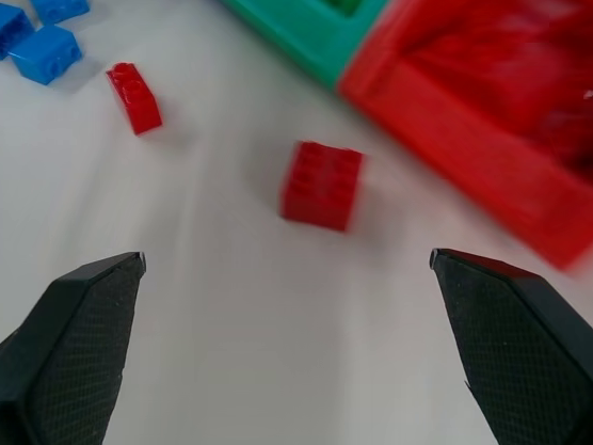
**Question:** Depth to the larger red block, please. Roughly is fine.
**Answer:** Around 185 millimeters.

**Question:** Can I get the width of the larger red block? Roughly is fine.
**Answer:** Around 32 millimeters.

